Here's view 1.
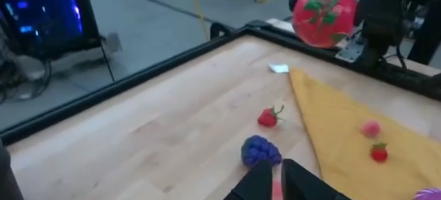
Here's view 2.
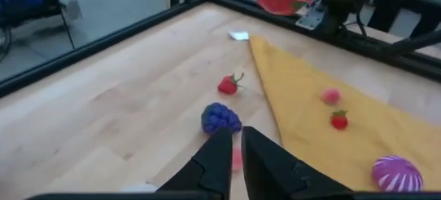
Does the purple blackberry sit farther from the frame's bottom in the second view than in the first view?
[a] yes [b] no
a
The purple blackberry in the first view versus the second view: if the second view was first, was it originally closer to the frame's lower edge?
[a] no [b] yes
a
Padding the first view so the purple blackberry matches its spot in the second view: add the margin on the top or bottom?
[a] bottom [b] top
a
